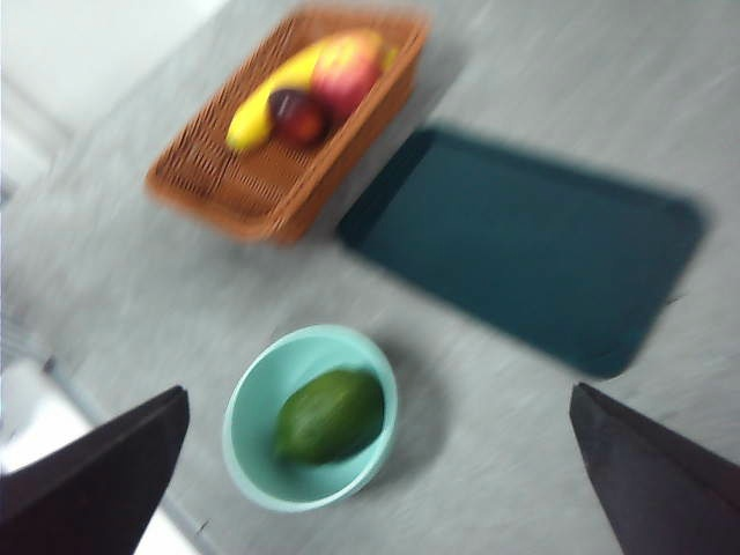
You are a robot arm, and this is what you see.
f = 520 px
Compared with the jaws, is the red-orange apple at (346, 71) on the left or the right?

left

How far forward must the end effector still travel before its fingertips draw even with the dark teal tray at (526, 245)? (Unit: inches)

11.7 inches

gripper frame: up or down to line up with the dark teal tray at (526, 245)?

down

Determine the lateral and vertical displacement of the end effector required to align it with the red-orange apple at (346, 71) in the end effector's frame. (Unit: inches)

left: 1.2 inches / up: 2.9 inches

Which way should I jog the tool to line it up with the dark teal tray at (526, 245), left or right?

right

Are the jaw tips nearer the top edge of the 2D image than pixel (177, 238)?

no

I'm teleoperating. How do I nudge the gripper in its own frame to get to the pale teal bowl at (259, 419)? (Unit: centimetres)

left: 8.6 centimetres / down: 15.9 centimetres / forward: 20.8 centimetres

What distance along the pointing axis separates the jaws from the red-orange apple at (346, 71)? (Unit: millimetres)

437 millimetres

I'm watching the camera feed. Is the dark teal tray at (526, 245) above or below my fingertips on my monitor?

above

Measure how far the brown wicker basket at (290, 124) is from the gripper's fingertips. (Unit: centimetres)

44.3 centimetres

